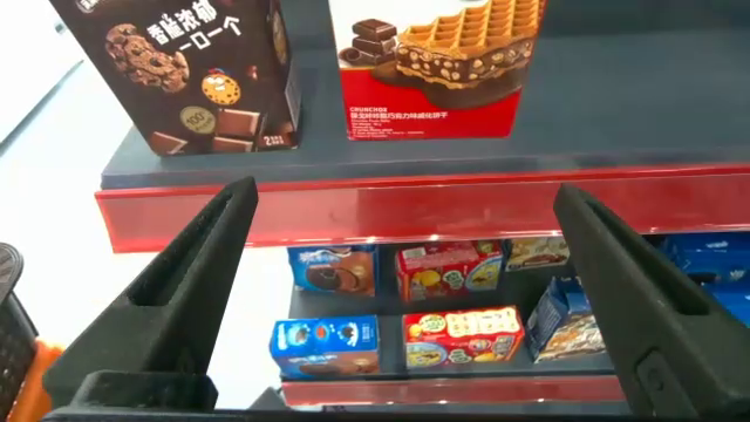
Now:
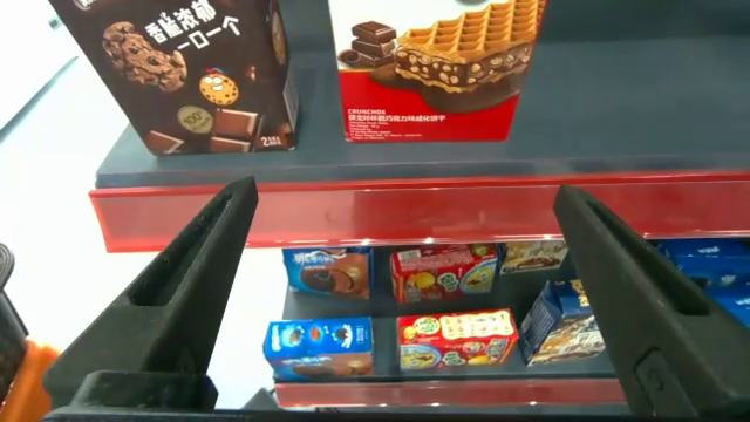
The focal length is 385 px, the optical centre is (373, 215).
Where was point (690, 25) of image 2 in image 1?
[696, 16]
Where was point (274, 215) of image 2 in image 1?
[277, 214]
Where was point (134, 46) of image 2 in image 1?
[136, 48]
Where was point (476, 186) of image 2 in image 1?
[479, 183]
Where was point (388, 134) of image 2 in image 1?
[390, 131]
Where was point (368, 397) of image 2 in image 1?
[375, 395]
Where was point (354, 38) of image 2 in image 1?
[355, 35]
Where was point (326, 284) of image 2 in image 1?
[331, 282]
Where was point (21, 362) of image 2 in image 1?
[31, 362]
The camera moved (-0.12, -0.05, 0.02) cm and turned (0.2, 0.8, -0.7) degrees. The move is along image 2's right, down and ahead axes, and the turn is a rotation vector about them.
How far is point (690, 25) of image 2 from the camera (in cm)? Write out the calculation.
Same point in image 1: (696, 16)
Lens distortion: small
With the camera's turn undone = (696, 16) rotated by (-0.2, -0.8, 0.7) degrees = (689, 24)
Disparity in x = 689 - 690 = -1 px, too small to triangulate
Estimated depth ≈ 30.6 cm
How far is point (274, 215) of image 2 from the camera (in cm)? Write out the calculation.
Same point in image 1: (277, 214)
Lens distortion: small
With the camera's turn undone = (277, 214) rotated by (-0.2, -0.8, 0.7) degrees = (271, 214)
Disparity in x = 271 - 274 = -3 px, too small to triangulate
Estimated depth ≈ 22.3 cm
